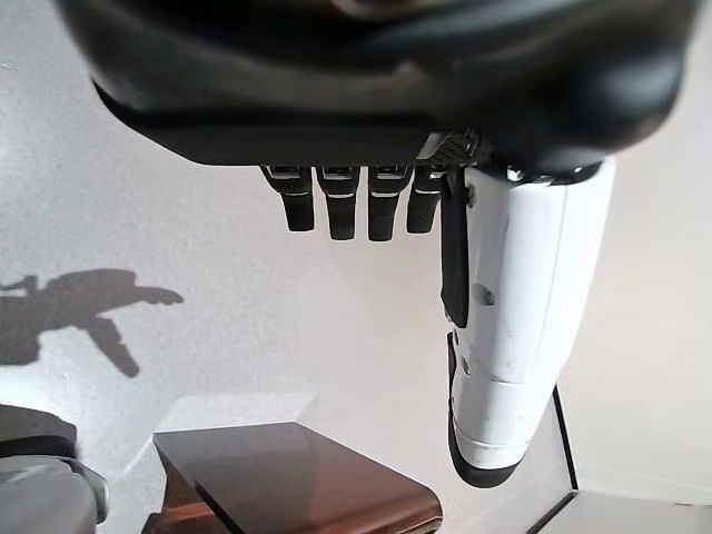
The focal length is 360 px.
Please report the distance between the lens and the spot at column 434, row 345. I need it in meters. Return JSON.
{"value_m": 1.148}
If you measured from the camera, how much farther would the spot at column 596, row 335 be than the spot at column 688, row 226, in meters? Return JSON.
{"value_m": 0.277}
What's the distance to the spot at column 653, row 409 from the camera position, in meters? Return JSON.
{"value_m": 1.337}
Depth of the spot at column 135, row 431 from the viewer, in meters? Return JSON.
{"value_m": 0.569}
